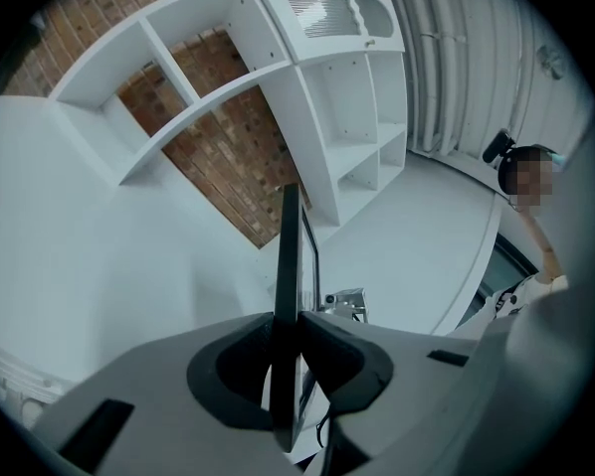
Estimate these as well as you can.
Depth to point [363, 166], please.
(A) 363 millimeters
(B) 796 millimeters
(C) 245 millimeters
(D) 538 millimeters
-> B
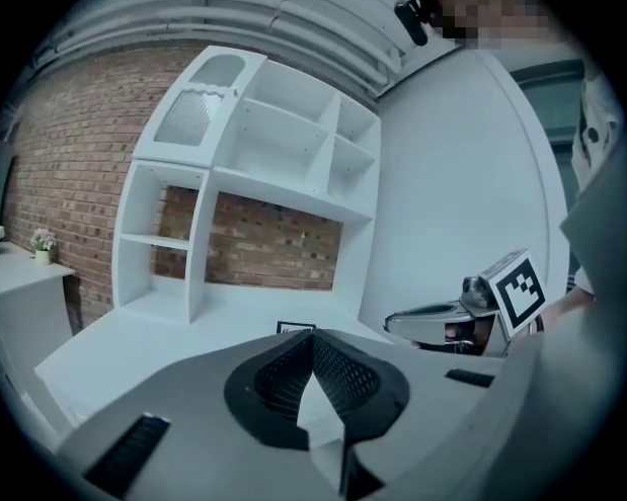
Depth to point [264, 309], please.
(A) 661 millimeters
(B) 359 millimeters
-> A
